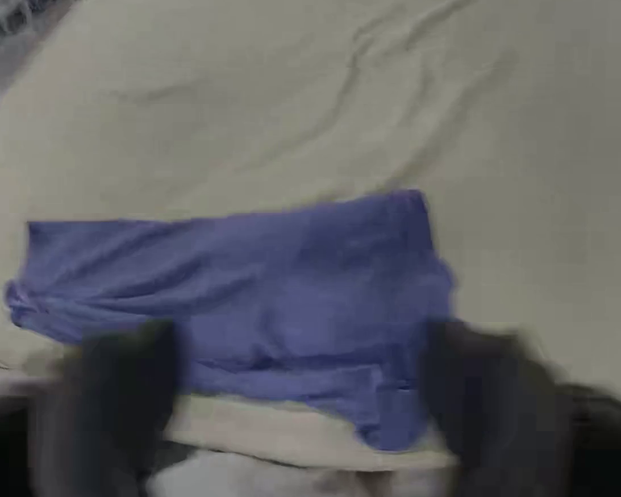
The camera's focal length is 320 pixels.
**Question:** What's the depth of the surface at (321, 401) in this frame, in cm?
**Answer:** Somewhere near 26.2 centimeters.

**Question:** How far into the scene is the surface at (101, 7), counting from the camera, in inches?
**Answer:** I'd say 30.7 inches.

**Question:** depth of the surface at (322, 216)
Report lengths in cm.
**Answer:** I'd say 30.2 centimeters.

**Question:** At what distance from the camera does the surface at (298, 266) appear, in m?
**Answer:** 0.304 meters, roughly.

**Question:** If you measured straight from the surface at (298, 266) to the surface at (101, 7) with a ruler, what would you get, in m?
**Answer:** ~1.246 meters

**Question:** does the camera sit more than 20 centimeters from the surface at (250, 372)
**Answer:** Yes.

